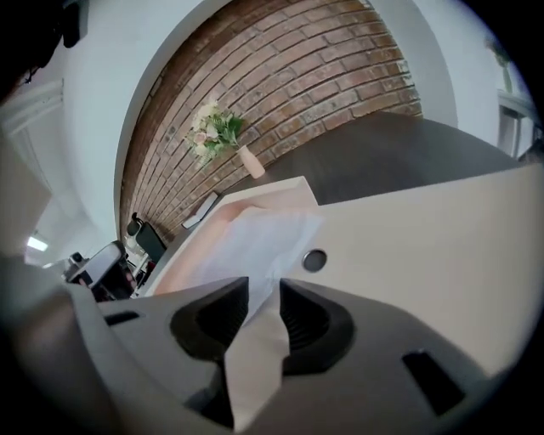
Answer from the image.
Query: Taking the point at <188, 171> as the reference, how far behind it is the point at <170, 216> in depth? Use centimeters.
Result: 32.6 cm
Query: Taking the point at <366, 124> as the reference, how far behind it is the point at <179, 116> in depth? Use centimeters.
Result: 16.0 cm
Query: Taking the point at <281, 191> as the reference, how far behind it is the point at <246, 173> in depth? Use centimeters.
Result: 43.2 cm
